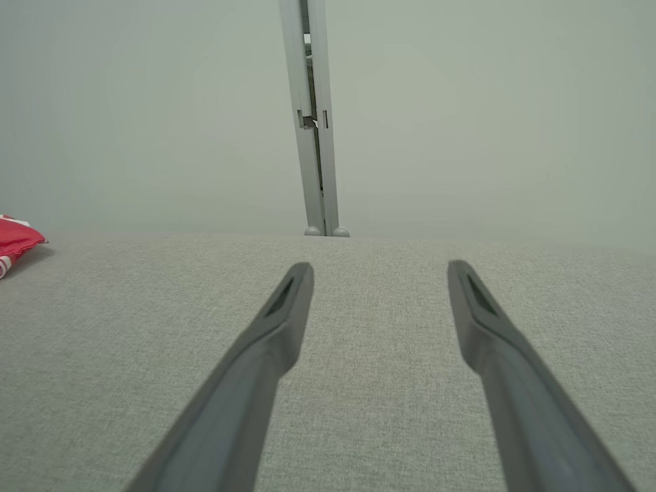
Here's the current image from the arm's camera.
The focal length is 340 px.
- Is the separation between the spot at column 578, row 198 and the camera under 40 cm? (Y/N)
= N
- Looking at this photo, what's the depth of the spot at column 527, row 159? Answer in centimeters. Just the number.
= 65.7
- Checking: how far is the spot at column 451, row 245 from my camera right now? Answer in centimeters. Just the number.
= 43.9
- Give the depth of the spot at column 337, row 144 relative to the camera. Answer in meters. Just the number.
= 0.721
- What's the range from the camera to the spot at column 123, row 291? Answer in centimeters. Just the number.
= 38.1
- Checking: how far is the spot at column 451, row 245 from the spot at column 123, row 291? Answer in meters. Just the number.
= 0.389
